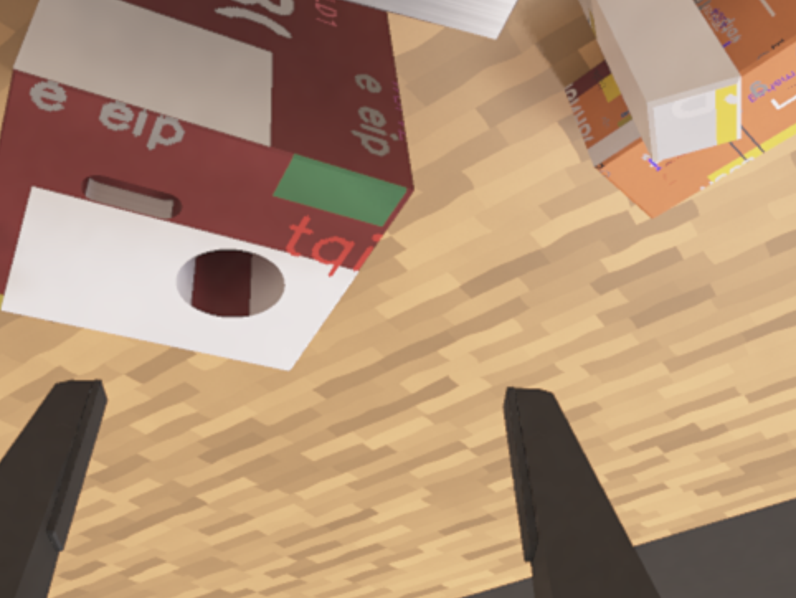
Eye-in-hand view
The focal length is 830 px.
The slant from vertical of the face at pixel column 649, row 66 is 0 degrees.
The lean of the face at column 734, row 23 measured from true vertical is 0 degrees.
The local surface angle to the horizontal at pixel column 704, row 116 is 0 degrees.
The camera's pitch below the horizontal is 38 degrees.
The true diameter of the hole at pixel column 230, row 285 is 2 cm.
